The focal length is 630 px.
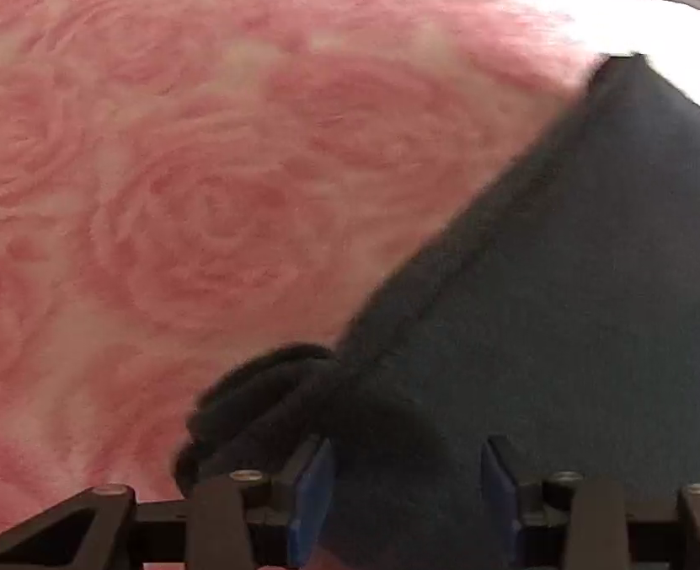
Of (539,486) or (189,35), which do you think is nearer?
(539,486)

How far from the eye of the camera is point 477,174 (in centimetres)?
32.1

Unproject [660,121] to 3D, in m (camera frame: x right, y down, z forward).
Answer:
(0.163, -0.089, 0.297)

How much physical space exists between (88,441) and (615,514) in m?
0.209

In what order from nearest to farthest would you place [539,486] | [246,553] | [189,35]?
[246,553]
[539,486]
[189,35]

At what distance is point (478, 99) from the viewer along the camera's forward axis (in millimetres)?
349

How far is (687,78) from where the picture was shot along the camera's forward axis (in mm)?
405

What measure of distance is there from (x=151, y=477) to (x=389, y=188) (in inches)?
6.92

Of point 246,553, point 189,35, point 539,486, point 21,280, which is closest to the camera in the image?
point 246,553

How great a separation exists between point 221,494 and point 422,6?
14.49 inches

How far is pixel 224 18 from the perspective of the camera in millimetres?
359

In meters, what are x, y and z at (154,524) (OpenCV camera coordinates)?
(-0.033, 0.038, 0.094)

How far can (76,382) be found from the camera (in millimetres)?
242

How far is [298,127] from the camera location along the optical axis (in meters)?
0.321

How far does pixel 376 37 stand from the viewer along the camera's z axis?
14.38 inches

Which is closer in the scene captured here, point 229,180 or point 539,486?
point 539,486

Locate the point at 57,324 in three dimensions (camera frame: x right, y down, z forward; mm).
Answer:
(-129, 16, 254)

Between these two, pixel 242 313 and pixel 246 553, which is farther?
pixel 242 313

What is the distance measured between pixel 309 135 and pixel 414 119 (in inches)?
2.33

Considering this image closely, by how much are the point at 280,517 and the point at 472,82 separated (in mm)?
312

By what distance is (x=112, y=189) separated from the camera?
290mm

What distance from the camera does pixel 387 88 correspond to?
0.344 metres

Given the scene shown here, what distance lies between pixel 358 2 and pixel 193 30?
0.108m
